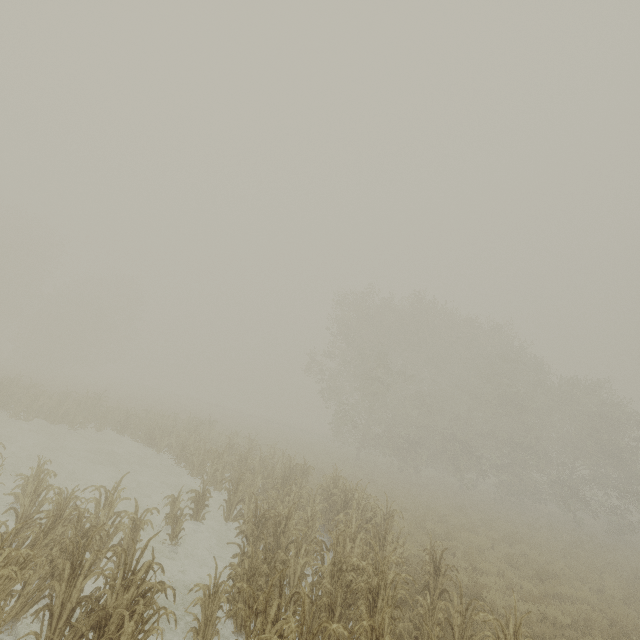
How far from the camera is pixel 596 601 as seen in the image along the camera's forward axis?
10.2 metres

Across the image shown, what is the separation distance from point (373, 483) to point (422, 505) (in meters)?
3.15

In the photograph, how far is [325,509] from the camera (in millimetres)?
12797

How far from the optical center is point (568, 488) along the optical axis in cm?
2362

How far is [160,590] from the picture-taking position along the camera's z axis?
477 cm

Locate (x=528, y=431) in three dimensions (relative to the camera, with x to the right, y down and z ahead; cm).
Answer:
(1709, 914, 2623)

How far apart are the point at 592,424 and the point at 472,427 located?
8936mm

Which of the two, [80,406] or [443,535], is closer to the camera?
[443,535]

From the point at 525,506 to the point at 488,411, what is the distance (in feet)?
33.5

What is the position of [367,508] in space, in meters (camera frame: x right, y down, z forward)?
(1.51, 5.98, 10.15)

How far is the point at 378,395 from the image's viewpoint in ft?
89.9

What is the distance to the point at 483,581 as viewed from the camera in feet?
28.8

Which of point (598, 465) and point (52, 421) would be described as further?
point (598, 465)

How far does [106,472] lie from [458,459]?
963 inches

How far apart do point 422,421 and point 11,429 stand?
27.9 m

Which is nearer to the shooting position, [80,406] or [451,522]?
[451,522]

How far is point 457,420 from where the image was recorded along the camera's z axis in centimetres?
2814

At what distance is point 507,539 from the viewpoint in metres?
15.5

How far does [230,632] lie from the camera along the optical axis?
6172mm

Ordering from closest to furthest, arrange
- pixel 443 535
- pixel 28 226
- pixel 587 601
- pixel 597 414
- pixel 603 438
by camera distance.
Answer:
pixel 587 601
pixel 443 535
pixel 603 438
pixel 597 414
pixel 28 226

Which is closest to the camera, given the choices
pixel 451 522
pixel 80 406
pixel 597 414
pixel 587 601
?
pixel 587 601
